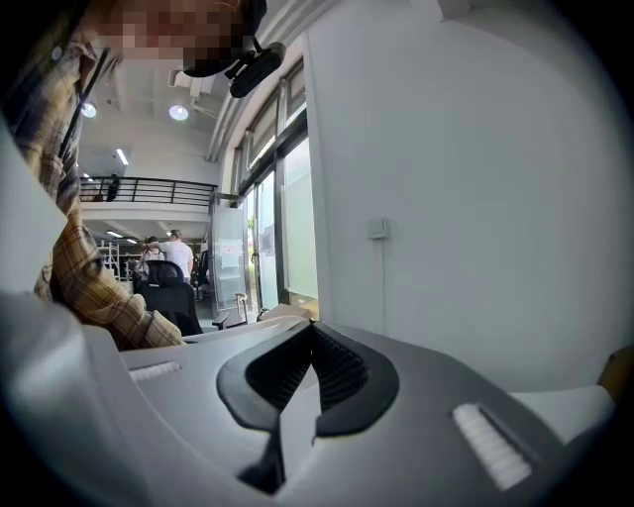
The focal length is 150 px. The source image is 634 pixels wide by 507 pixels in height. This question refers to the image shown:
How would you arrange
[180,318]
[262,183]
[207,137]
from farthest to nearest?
[207,137] → [262,183] → [180,318]

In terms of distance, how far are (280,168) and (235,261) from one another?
202.8 cm

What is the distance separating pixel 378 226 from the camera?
0.571m

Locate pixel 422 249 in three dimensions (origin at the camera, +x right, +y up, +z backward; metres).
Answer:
(0.384, 0.007, -0.471)

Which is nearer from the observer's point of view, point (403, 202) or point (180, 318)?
point (403, 202)

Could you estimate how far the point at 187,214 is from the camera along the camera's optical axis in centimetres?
389.0

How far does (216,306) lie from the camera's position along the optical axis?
2.461m

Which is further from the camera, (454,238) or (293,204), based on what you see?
(293,204)

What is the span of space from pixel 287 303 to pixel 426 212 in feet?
5.527

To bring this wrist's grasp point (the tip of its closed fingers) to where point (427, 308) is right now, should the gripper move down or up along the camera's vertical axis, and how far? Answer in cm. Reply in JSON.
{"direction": "down", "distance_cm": 15.5}

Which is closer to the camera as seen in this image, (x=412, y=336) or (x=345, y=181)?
(x=412, y=336)

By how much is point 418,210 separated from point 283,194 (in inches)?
63.62

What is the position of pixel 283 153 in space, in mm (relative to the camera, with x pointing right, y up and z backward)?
(-416, 1295, -1781)

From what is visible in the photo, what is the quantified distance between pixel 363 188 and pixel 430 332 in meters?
0.652

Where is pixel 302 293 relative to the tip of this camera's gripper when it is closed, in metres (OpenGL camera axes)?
(-0.124, -0.398, -1.438)

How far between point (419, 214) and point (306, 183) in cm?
121.7

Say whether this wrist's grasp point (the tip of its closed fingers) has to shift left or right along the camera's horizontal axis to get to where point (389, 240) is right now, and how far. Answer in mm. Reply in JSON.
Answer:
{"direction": "right", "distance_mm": 305}

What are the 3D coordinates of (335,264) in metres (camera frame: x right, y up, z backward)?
(0.105, -0.072, -0.765)

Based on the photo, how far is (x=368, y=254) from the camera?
24.94 inches

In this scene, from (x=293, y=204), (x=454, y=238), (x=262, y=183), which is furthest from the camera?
(x=262, y=183)

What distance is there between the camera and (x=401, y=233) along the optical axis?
525 mm

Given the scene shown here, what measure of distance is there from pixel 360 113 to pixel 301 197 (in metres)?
1.001

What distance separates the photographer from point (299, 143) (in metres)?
1.578

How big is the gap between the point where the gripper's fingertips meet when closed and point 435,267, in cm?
53.7

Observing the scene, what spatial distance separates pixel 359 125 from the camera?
2.032 ft

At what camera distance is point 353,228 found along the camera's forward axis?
0.685 metres

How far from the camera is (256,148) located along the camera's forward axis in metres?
2.808
